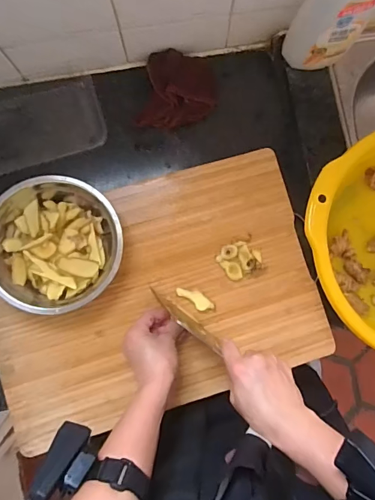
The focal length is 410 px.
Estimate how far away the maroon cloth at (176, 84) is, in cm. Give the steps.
Endpoints: (172, 48), (172, 130)
Real span ≈ 12.0 cm
Span in the image = 130 - 48 = 82 px
Depth = focal length * real span / span in the image = 410 * 12.0 / 82 = 60.0 cm
